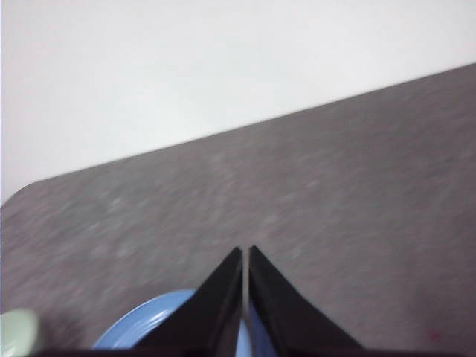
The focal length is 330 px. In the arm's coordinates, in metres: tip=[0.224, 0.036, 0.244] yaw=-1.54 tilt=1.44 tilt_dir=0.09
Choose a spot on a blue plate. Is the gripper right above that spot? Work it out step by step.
Blue plate: at (141, 320)
Where the gripper would land: below the picture
Gap right in the picture ≈ -0.209 m
Gap up in the picture ≈ 0.171 m
Picture right, in the arm's axes = (cos(yaw), sin(yaw)) = (cos(-1.54), sin(-1.54)) = (0.031, -1.000)
Picture up, in the arm's axes = (-sin(yaw), cos(yaw)) = (1.000, 0.031)
Move = gap right × picture right + gap up × picture up = -0.209 × (0.031, -1.000) + 0.171 × (1.000, 0.031) = (0.165, 0.214) m
Target = tip + move = (0.224, 0.036) + (0.165, 0.214) = (0.389, 0.250) m
Distance to move = √(0.165² + 0.214²) = 0.270 m
Lined up (within 0.02 m)? 0.270 ≥ 0.02, so no
